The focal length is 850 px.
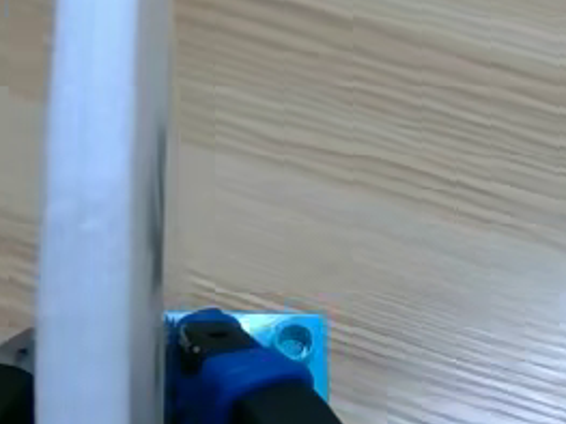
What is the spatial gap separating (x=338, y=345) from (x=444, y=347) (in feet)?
0.106

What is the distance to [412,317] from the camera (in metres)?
0.266

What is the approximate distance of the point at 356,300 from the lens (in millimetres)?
269

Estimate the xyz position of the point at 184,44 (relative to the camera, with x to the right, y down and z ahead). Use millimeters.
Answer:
(-39, -64, 334)

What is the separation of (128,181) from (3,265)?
0.222 m

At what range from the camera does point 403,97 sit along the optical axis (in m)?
0.317

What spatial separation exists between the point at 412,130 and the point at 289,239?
63 millimetres

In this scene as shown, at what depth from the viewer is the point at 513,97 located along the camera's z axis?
1.040ft

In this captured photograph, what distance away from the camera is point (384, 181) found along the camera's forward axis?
296 mm

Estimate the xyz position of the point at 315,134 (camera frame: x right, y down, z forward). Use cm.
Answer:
(1.1, -2.7, 30.8)

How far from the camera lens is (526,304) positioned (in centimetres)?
26.8

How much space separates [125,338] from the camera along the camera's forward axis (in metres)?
0.069

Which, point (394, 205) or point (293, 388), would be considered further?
point (394, 205)

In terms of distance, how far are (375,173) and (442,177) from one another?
2.3cm

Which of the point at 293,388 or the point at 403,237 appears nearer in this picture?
the point at 293,388

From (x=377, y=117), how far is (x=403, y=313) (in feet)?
0.262

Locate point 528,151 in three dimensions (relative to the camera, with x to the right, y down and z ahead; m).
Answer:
(0.085, -0.020, 0.303)

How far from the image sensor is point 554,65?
1.069ft

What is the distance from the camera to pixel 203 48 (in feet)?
1.093

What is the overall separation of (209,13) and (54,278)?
287mm
